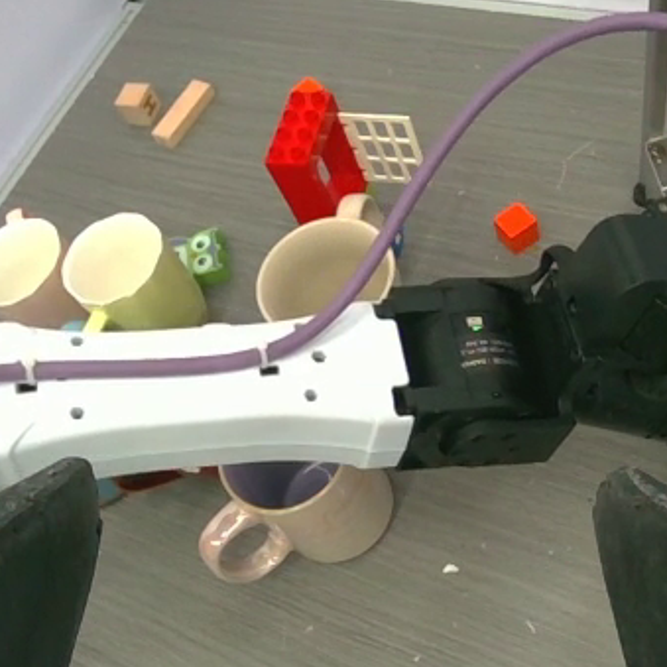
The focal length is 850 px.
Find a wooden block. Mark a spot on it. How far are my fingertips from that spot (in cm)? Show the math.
Where the fingertips would meet: at (344, 486), depth ≈ 14.9 cm
Wooden block: at (183, 115), depth ≈ 84.3 cm
Ahead = object depth - fingertip depth = 84.3 - 14.9 = 69.4 cm
Right of the fingertips ≈ -17.3 cm
Down from the fingertips ≈ -28.3 cm
Total distance = √(ahead² + right² + down²) = √(69.4² + (-17.3)² + (-28.3)²) = 76.9 cm
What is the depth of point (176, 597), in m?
0.63
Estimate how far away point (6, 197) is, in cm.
88.1
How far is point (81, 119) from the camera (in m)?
0.91
